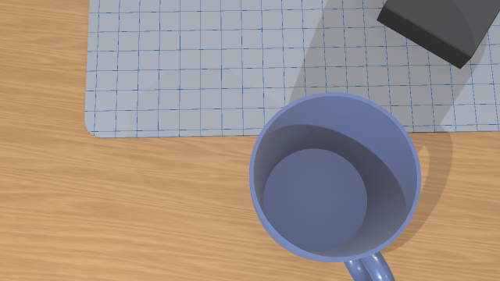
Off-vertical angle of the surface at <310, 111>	2 deg
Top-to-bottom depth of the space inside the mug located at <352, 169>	9 cm
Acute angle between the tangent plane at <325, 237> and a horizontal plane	0 deg
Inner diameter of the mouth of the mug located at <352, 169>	8 cm
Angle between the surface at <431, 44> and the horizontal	90 deg
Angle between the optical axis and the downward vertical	13 deg
